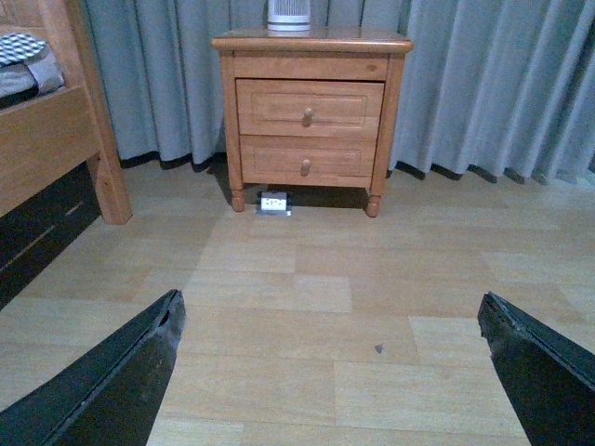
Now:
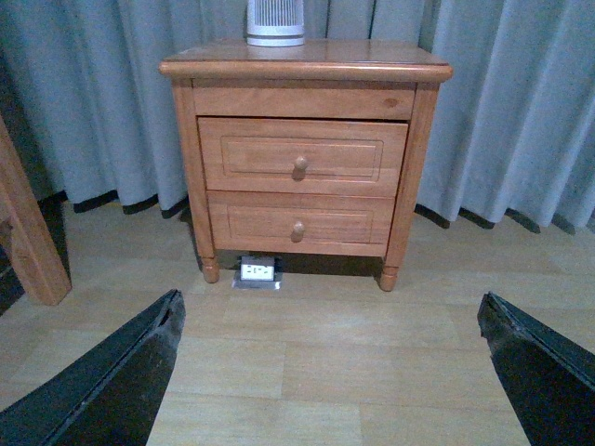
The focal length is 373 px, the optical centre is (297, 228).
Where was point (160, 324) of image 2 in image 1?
on the gripper
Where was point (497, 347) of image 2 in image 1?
on the gripper
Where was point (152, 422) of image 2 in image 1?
on the gripper
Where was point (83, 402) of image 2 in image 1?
on the gripper
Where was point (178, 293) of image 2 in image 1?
on the gripper
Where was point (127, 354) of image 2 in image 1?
on the gripper
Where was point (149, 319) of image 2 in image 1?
on the gripper
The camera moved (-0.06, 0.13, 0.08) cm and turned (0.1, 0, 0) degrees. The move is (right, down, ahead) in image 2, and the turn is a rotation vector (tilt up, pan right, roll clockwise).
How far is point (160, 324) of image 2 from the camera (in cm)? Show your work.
In image 1: it moves with the camera, so can't triangulate
Depth ≈ 8.5 cm
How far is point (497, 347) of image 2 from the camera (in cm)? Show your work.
In image 1: it moves with the camera, so can't triangulate
Depth ≈ 9.3 cm
